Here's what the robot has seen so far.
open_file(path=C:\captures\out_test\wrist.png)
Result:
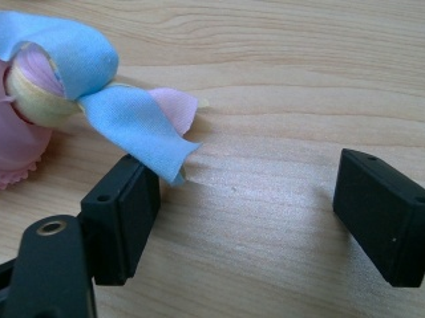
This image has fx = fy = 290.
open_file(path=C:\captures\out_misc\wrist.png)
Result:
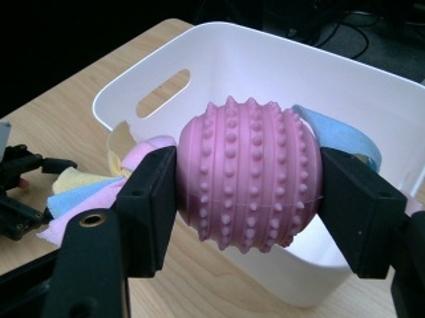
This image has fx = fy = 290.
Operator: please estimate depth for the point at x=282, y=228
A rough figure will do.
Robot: 9 centimetres.
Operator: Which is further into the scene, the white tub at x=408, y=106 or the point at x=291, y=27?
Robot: The point at x=291, y=27.
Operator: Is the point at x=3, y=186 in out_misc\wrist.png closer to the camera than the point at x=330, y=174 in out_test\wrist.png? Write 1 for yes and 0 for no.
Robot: 0
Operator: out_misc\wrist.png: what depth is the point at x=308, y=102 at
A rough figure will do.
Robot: 31 centimetres.
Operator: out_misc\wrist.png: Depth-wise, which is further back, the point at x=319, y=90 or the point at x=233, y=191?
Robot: The point at x=319, y=90.
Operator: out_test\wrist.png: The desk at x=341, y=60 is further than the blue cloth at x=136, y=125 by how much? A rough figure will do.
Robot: 5 centimetres.
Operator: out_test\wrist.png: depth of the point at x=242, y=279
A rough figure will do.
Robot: 9 centimetres.
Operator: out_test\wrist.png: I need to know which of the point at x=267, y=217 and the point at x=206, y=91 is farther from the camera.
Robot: The point at x=206, y=91.
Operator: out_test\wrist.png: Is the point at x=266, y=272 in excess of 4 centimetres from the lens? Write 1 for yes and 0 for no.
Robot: 1
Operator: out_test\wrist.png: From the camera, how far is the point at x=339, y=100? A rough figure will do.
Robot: 13 centimetres.
